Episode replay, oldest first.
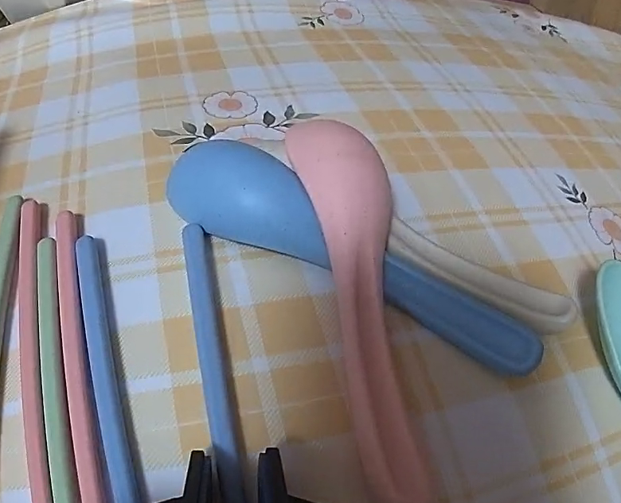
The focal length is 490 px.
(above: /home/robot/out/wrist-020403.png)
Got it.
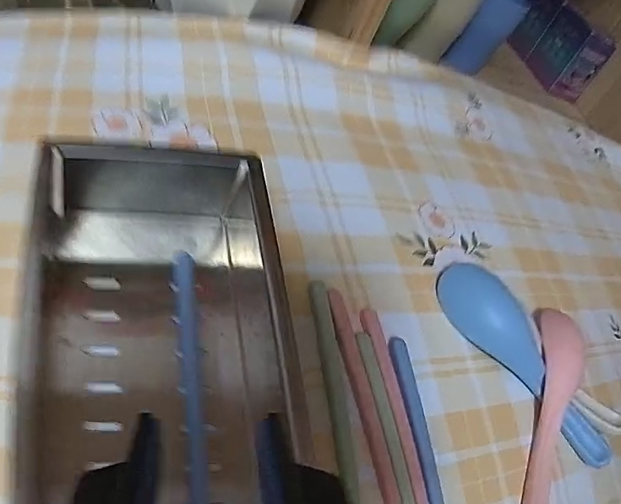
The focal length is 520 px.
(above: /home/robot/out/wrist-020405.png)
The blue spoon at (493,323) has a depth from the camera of 26.2 cm.
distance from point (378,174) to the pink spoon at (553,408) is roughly 17.4 cm
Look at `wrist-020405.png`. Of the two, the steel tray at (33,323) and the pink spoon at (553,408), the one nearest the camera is the steel tray.
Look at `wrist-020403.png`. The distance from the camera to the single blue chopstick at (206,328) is 14.6 cm.
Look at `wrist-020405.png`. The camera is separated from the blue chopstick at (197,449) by 18.3 cm.
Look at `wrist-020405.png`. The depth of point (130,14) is 33.2 cm.
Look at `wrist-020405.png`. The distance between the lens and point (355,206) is 29.7 cm.
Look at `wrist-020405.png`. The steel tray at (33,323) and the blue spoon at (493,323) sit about 21.9 cm from each other.
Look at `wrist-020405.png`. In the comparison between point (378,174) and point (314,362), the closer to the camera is point (314,362).
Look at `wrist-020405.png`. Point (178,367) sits 20.0 cm from the camera.
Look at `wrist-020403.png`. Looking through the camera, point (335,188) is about 16.1 cm away.
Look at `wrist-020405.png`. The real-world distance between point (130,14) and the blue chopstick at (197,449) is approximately 30.2 cm.
